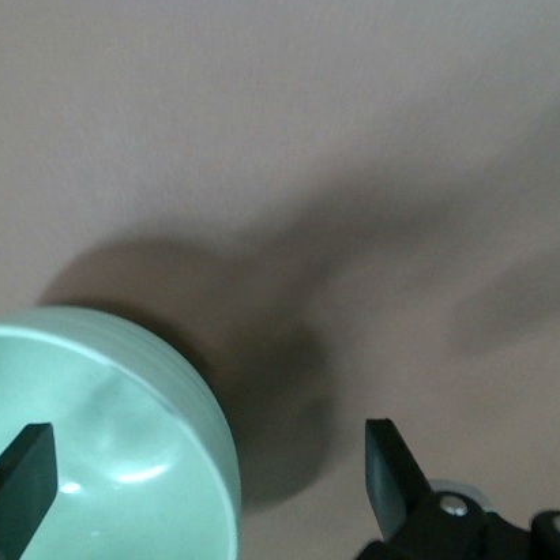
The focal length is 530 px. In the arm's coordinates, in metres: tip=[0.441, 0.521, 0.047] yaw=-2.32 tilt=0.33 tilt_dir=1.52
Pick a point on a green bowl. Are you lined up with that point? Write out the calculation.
Green bowl: pixel (145, 450)
Where the gripper would land: (212, 427)
Offset right in the picture ≈ -0.044 m
Offset up in the picture ≈ -0.051 m
Picture right, in the arm's axes = (cos(yaw), sin(yaw)) = (cos(-2.32), sin(-2.32)) = (-0.681, -0.732)
Picture up, in the arm's axes = (-sin(yaw), cos(yaw)) = (0.732, -0.681)
Move = offset right × picture right + offset up × picture up = -0.044 × (-0.681, -0.732) + (-0.051) × (0.732, -0.681) = (-0.007, 0.067) m
New position = tip + move = (0.441, 0.521) + (-0.007, 0.067) = (0.434, 0.588) m
Length of the move = √((-0.007)² + 0.067²) = 0.067 m
Lined up (within 0.02 m)? 0.067 ≥ 0.02, so no
